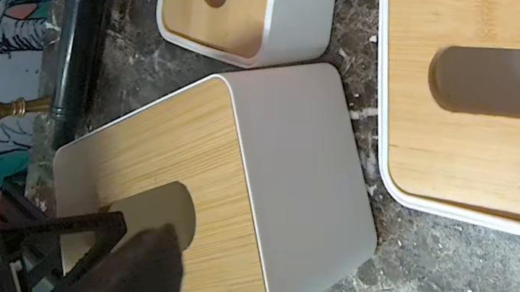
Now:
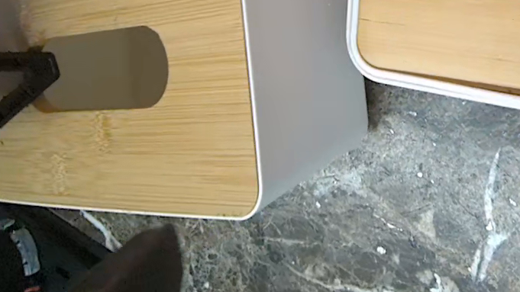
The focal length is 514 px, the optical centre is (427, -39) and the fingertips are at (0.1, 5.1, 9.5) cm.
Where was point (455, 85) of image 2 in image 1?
[482, 214]
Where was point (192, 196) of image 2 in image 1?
out of view
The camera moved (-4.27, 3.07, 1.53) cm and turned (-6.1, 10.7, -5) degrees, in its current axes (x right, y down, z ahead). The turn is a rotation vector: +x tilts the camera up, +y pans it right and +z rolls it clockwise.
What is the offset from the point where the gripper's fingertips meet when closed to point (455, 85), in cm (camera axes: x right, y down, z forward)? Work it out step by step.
Same point in image 1: (482, 214)
Lens distortion: small
Corrected for the turn = (482, 214) rotated by (6.1, -10.7, 5) degrees = (366, 149)
Parallax in x = 366 − 455 = -89 px
Pixels from centre = 366 − 427 = -61 px
Depth = (focal length × move right − pixels from centre × move ahead) / parallax = (514 × (-4.27) − (-61) × 1.53) / (-89) = (-2194.78 − (-93.33)) / (-89) = -2101.45 / (-89) = 23.6 cm
Right of the camera ≈ 1.3 cm
Down from the camera ≈ 5.3 cm
From the fingertips = (right, down, depth) − fingertips = (1.3, 5.3, 23.6) − (0.1, 5.1, 9.5) = (1.2, 0.2, 14.1) cm
If I closed now, would that point be between the fingertips? no
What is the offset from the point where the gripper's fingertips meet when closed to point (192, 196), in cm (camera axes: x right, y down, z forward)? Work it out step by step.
Same point in image 1: out of view, so can't triangulate
Depth by eye ≈ 23.0 cm
Right of the camera ≈ -10.5 cm
Down from the camera ≈ 9.8 cm
From the fingertips = (right, down, depth) − fingertips = (-10.5, 9.8, 23.0) − (0.1, 5.1, 9.5) = (-10.6, 4.7, 13.5) cm
If I closed now, would that point be between the fingertips? no
